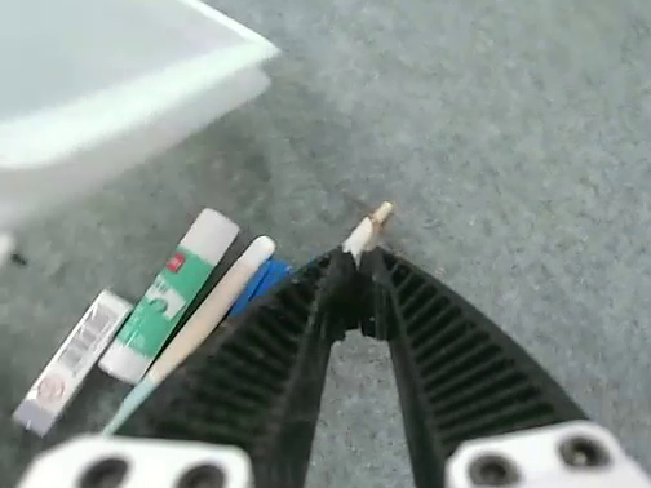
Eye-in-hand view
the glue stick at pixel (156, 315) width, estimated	1.8 cm
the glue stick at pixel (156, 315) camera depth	25.8 cm
